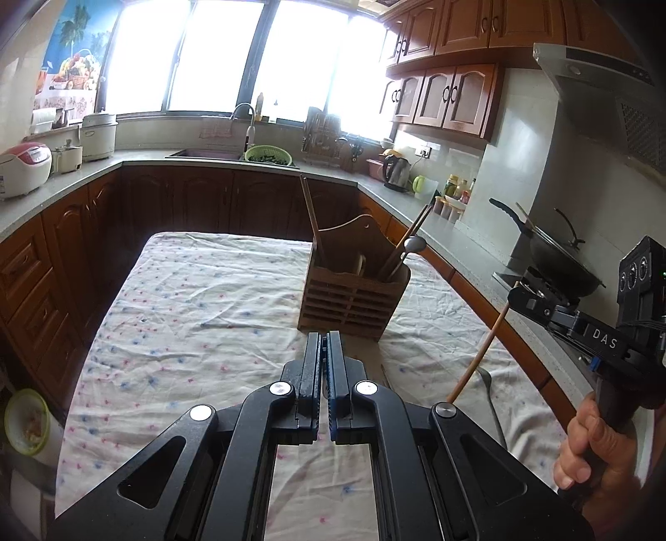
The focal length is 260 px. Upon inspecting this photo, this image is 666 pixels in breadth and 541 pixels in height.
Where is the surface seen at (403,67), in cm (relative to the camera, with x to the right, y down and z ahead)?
(57.0, -140.8, 127.4)

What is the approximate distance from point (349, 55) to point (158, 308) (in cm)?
232.3

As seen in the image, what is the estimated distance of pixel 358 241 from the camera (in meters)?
0.397

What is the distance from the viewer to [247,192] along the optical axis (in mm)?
1360

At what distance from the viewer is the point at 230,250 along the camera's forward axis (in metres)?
0.565

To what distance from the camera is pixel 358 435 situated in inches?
2.65

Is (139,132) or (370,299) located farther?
(139,132)

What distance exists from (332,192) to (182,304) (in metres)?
1.238

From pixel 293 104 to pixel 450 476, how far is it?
2.228 m

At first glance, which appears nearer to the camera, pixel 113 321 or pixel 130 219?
pixel 113 321

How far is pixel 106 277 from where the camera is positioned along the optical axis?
1086 millimetres

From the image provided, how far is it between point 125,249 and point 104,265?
11.59 inches

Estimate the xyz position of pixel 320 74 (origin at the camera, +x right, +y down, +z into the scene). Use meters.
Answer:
(-0.001, -1.633, 1.651)

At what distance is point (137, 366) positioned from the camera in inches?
10.19

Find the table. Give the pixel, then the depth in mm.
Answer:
(200, 316), 371 mm

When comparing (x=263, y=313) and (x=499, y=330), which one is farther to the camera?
(x=499, y=330)

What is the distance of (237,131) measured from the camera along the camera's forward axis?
159.9 centimetres

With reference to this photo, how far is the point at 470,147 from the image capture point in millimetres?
1227
